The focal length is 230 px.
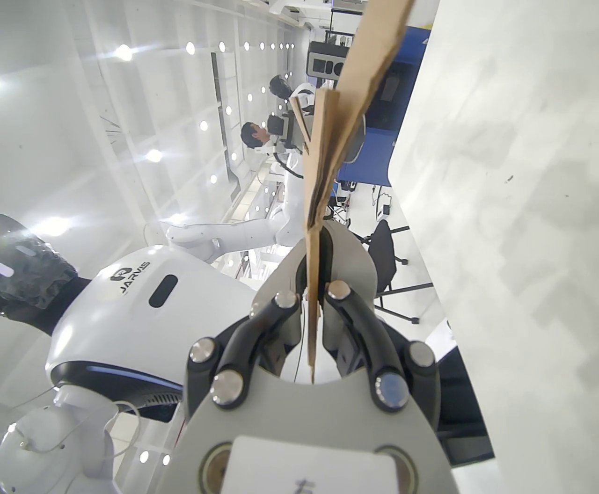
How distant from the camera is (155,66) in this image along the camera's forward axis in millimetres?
3670

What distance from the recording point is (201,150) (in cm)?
520.8

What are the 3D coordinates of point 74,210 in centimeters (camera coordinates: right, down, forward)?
(-331.4, -35.0, 289.5)

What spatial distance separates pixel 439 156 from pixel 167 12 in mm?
5743

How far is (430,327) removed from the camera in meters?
1.45

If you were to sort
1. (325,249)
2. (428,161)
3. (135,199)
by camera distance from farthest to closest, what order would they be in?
1. (135,199)
2. (428,161)
3. (325,249)

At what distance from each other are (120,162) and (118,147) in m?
0.23

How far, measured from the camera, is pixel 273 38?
6.11 metres

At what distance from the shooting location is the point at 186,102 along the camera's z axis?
4.51 metres

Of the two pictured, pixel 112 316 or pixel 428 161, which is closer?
pixel 112 316

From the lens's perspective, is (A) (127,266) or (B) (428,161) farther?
(B) (428,161)

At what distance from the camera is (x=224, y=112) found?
5.73 metres

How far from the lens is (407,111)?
2.026 ft

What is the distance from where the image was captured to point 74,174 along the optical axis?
9.257 ft

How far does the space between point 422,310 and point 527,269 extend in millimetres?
1540

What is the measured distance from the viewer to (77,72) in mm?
2611

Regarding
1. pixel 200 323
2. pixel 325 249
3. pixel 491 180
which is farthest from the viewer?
pixel 200 323

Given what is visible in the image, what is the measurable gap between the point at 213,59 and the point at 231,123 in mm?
1486

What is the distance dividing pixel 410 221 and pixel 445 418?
2.058 ft

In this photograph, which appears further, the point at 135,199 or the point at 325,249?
the point at 135,199

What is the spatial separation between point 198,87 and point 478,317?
619.4cm

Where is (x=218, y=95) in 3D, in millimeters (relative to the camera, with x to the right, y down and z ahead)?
(-2220, -3506, 5430)

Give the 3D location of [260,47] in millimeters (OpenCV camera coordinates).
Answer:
(-1317, -5264, 6035)
